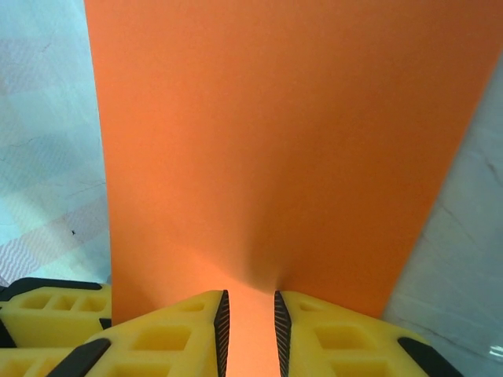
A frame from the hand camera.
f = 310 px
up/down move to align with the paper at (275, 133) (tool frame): Up by 0.05m
